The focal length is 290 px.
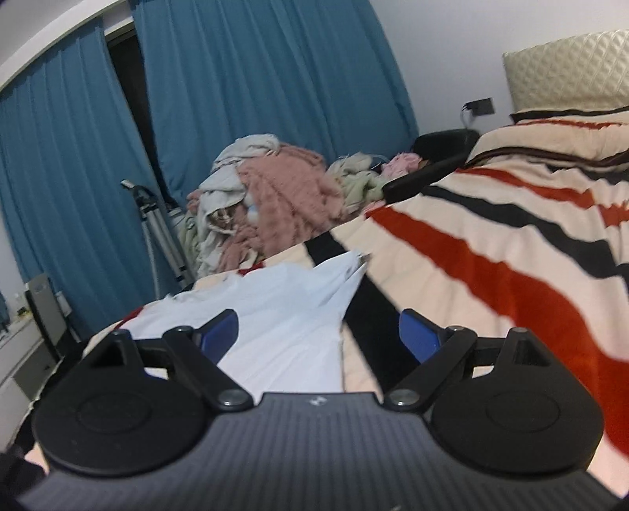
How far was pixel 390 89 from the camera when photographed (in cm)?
180.3

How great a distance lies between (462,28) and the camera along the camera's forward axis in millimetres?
1052

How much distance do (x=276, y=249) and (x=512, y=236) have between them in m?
0.91

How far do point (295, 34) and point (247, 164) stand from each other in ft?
3.50

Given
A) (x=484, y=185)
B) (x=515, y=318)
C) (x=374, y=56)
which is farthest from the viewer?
(x=374, y=56)

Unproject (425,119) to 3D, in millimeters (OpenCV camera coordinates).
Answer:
(720, -851, 1783)

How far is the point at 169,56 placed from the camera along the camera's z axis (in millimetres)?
1364

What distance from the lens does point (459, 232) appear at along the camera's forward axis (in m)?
0.56

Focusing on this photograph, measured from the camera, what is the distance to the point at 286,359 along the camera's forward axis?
399mm

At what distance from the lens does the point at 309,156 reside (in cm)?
157.3

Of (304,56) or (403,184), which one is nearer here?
(403,184)

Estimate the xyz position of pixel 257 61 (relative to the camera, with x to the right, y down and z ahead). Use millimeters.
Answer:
(-392, -1144, 1540)

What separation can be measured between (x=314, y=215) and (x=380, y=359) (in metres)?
0.92

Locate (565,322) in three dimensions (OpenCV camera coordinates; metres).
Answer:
(0.280, 0.089, 0.235)

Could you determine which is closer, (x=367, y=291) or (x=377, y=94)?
(x=367, y=291)

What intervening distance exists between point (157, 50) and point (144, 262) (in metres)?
1.37

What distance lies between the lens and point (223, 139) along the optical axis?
1.60 m

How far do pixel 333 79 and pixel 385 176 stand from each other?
779 mm

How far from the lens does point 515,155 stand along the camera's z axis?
2.465 feet

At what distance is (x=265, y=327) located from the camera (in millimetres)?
492

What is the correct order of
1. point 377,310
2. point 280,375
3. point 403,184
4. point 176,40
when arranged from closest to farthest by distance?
point 280,375 → point 377,310 → point 403,184 → point 176,40

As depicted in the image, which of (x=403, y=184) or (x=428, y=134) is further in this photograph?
(x=428, y=134)

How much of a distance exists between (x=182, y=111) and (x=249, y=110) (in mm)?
418
